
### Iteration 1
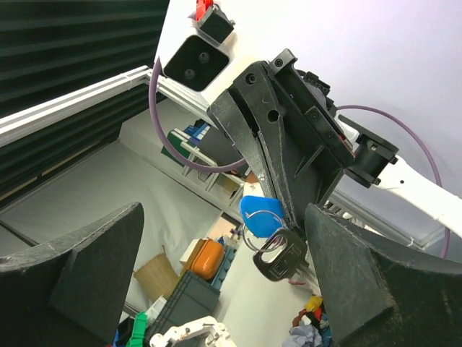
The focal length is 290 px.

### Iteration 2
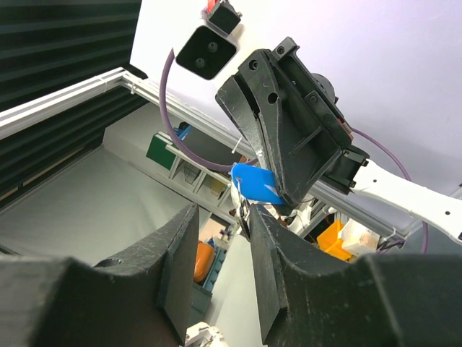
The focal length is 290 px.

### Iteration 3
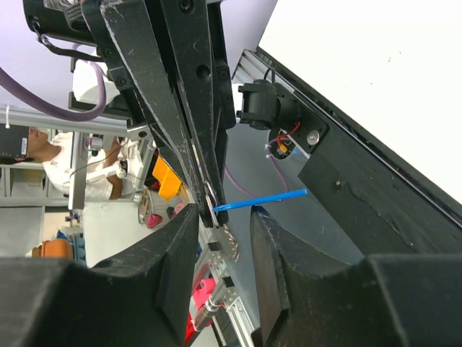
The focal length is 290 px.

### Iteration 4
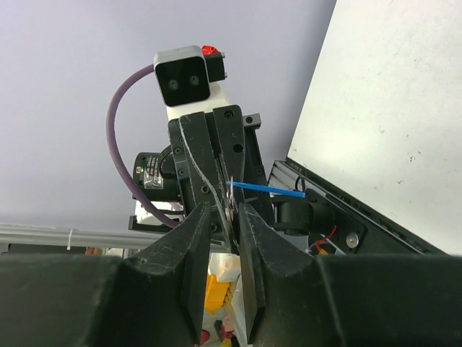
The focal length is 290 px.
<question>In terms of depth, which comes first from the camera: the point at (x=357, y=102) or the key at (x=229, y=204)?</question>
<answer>key at (x=229, y=204)</answer>
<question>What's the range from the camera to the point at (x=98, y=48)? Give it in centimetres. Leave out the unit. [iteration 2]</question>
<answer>271</answer>
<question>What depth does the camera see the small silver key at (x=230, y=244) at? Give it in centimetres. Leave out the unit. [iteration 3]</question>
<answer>80</answer>
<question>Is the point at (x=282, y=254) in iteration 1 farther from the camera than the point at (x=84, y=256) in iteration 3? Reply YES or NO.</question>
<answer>NO</answer>
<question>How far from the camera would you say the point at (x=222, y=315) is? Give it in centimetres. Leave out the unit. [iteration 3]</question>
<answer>90</answer>
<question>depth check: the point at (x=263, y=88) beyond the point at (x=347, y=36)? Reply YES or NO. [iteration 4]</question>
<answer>YES</answer>
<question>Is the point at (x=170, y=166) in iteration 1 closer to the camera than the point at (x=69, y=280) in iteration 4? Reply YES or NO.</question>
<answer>NO</answer>
